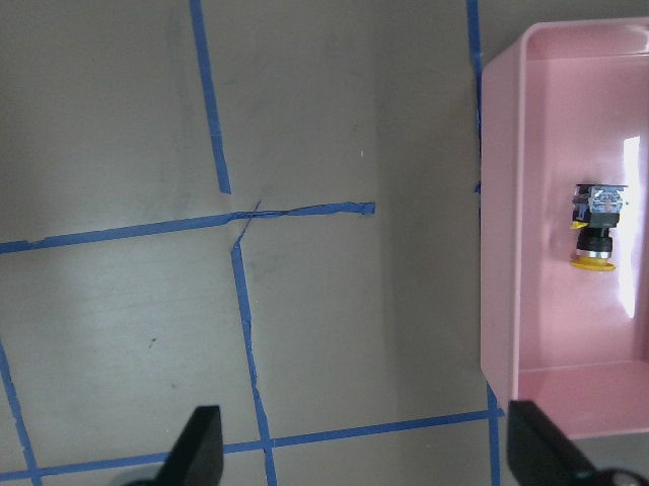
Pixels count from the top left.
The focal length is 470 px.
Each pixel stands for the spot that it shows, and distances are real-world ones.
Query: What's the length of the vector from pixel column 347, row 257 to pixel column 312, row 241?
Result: 0.036 metres
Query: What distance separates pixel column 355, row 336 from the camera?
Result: 0.461 metres
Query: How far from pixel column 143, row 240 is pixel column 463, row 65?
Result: 0.328 metres
